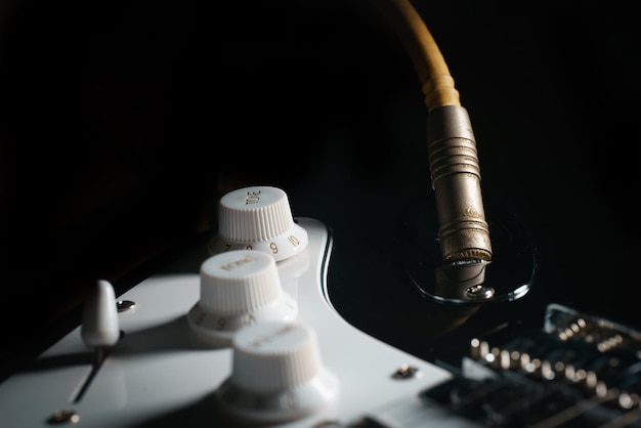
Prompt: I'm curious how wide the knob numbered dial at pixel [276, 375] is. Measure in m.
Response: 0.023m.

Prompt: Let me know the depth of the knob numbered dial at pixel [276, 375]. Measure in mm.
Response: 299mm.

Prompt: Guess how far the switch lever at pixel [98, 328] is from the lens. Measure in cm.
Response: 33.3cm.

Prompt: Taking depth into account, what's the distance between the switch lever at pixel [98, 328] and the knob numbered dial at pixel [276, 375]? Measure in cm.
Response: 5.4cm.

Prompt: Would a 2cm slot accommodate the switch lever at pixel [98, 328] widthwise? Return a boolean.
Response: True

